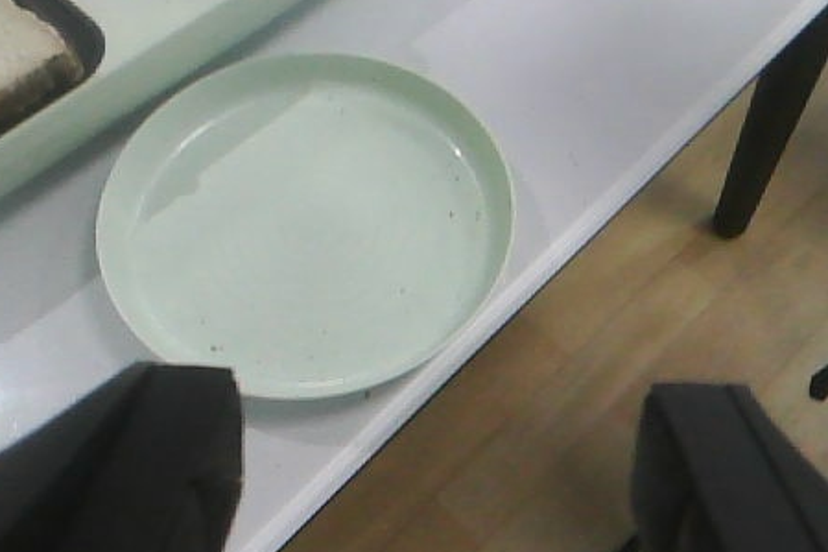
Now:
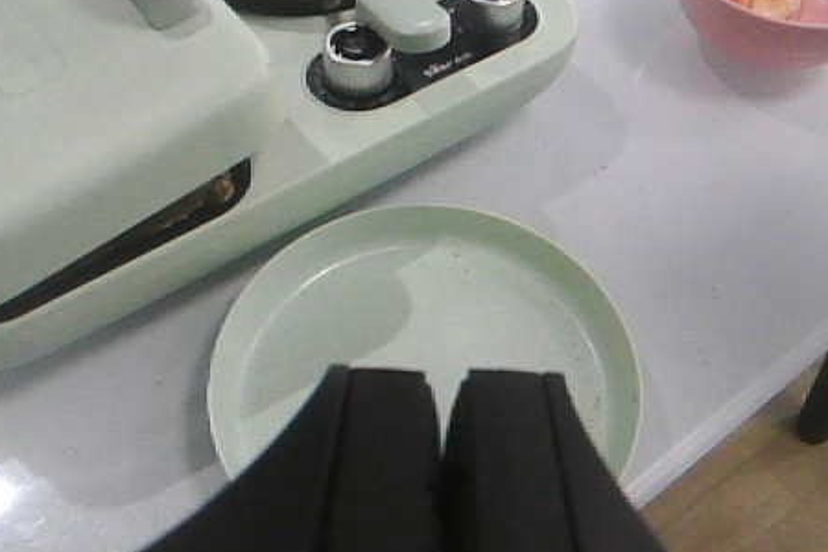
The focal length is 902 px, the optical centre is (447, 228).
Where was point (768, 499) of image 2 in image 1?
[691, 295]
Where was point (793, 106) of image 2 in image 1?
out of view
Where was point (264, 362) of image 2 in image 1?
[157, 225]
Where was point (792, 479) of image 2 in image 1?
[712, 274]
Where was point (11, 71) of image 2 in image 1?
out of view
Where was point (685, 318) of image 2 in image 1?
[553, 129]
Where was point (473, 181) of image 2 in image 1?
[340, 25]
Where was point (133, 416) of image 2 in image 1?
[38, 291]
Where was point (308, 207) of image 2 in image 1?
[174, 70]
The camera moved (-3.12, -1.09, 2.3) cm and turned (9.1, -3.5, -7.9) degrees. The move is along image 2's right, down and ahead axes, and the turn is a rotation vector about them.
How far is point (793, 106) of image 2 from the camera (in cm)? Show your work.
In image 1: out of view, so can't triangulate
Depth ≈ 53.8 cm
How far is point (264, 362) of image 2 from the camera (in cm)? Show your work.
In image 1: (157, 225)
Lens distortion: small
Without the rotation = (157, 225) rotated by (-9.1, 3.5, 7.9) degrees = (208, 332)
Parallax in x = 208 − 264 = -56 px
Pixels from centre = 208 − 447 = -239 px
Depth = (focal length × move right − pixels from centre × move ahead) ÷ parallax = (902 × (-3.12) − (-239) × 2.3) ÷ (-56) = (-2814.24 − (-549.7)) ÷ (-56) = -2264.54 ÷ (-56) = 40.4 cm
